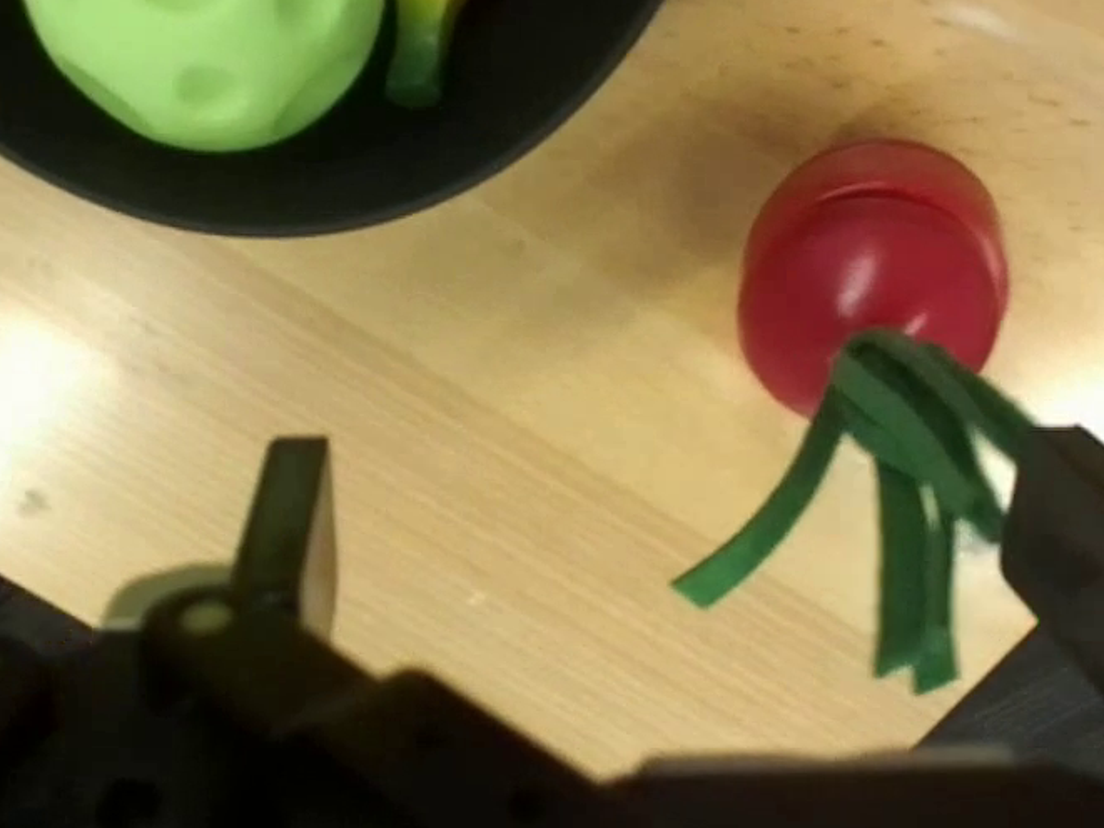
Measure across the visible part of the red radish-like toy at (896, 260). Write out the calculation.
True size ≈ 5.0 cm
Edge pixels: (736, 303), (1003, 232)
Size in pixels = sqrt((1003 - 736)^2 + (303 - 232)^2) = 276 px
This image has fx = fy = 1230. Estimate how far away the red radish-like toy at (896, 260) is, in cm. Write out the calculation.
Depth = focal length * true size / size in pixels = 1230 * 5.0 / 276 = 22.3 cm
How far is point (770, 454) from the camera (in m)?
0.294
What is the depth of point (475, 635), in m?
0.328
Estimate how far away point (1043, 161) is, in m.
0.257
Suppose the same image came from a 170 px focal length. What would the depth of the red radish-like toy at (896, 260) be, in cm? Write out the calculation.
Depth = focal length * true size / size in pixels = 170 * 5.0 / 276 = 3.1 cm
